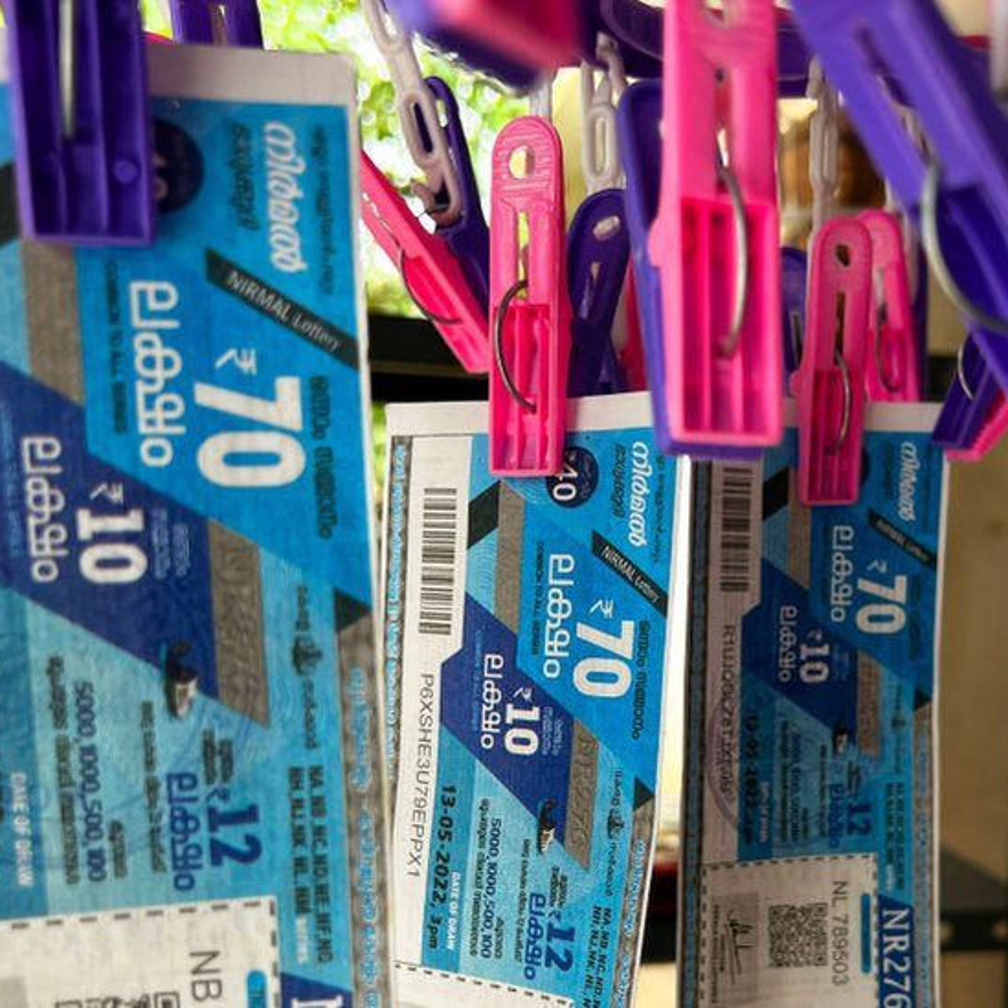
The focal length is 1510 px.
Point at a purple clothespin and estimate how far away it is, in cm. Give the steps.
Location: (643, 265)
Edges: (632, 85), (676, 452)
Span in pixels = √((676 - 632)² + (452 - 85)²) = 370 px
True span ≈ 6.2 cm
Depth = focal length × true span / span in pixels = 1510 × 6.2 / 370 = 25.3 cm
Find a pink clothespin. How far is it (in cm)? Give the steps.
Location: (526, 300)
Edges: (526, 472), (529, 116)
Span in pixels = √((529 - 526)² + (472 - 116)²) = 356 px
True span ≈ 7.4 cm
Depth = focal length × true span / span in pixels = 1510 × 7.4 / 356 = 31.4 cm
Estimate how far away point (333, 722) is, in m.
0.244
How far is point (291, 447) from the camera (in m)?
0.239
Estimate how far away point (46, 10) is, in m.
0.217
